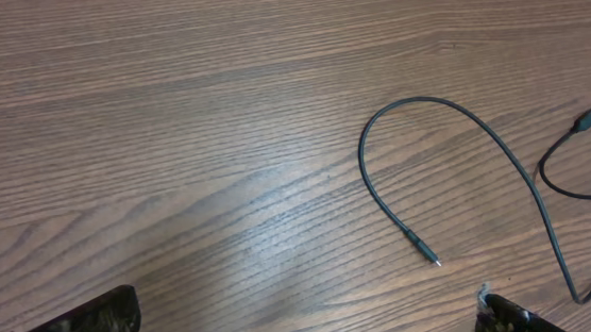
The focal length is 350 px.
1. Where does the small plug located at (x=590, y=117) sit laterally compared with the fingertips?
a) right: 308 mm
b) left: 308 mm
a)
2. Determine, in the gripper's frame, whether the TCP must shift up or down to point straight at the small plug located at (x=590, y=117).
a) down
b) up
a)
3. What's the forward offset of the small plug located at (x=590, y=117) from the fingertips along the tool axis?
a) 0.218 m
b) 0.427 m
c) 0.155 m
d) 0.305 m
d)
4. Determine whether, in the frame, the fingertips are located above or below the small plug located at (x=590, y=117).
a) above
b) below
b)
